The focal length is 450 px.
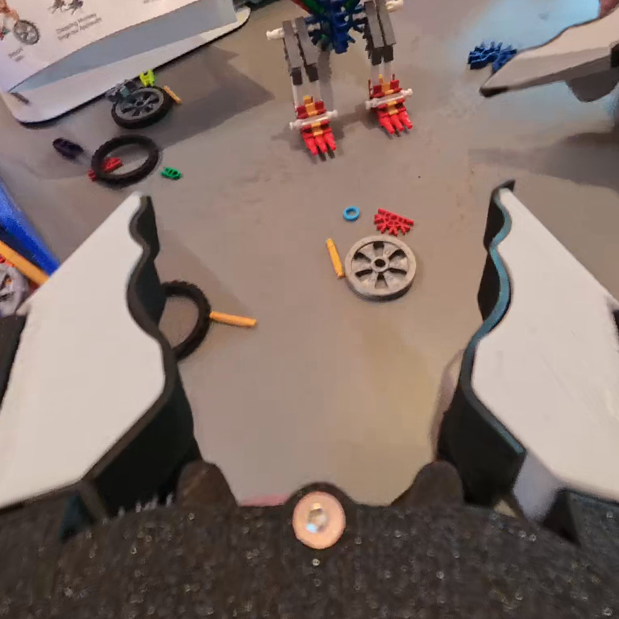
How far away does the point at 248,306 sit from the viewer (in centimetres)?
24.8

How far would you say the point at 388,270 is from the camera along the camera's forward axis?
240 mm

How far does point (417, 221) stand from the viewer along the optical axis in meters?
0.256

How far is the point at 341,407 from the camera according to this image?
0.711ft

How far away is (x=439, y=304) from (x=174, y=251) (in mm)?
157

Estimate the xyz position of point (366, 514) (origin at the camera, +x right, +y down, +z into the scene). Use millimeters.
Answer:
(7, 23, 57)

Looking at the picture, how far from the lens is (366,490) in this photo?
201 millimetres

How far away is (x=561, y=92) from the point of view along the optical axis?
287 millimetres

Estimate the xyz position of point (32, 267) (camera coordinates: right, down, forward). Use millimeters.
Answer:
(-156, -27, 260)

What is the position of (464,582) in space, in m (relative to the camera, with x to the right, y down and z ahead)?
(0.016, 0.027, 0.051)

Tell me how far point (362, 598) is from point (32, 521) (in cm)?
4.1

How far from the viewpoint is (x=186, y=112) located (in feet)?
1.093

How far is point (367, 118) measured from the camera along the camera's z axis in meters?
0.301

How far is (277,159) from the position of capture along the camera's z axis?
0.969ft
